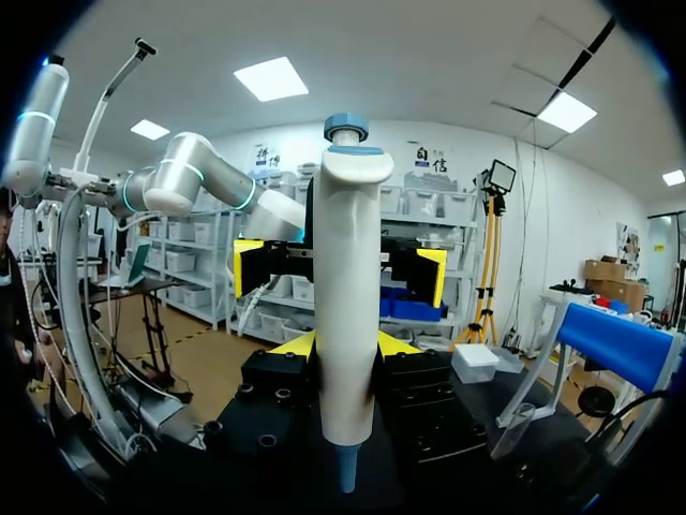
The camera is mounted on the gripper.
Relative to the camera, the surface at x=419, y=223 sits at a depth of 208.7 centimeters.
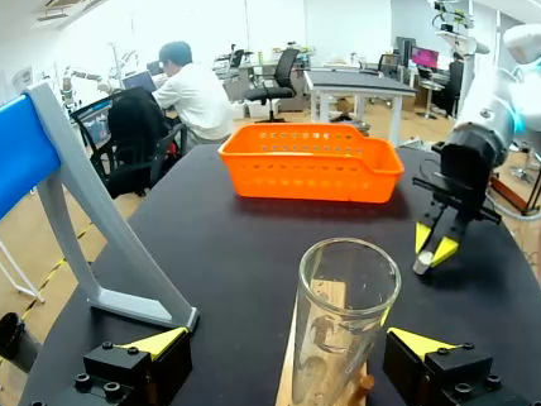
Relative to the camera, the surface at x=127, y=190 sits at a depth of 125.9 centimeters.
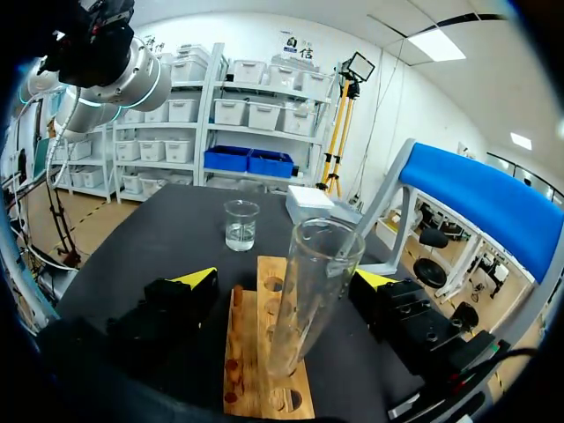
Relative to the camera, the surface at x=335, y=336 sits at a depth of 20.5 centimeters.
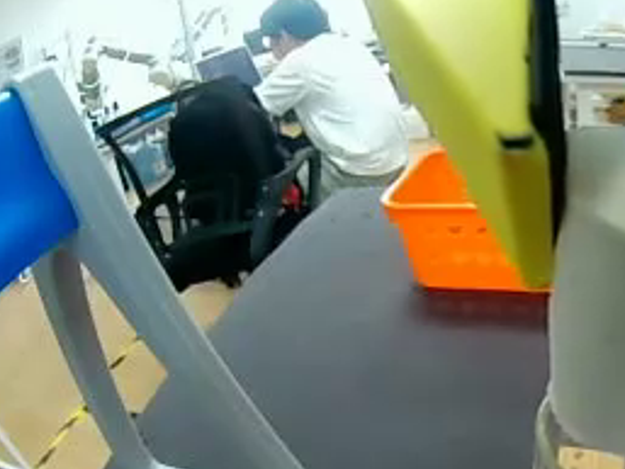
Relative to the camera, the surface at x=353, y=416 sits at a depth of 34.2 centimeters.
